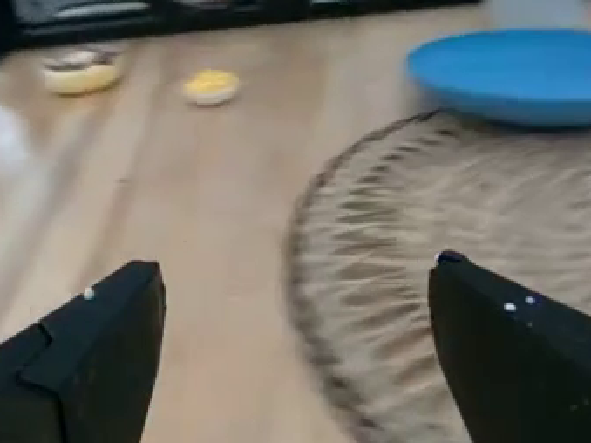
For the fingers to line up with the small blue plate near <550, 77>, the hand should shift 23.9 centimeters right.
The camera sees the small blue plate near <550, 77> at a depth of 45.6 centimeters.
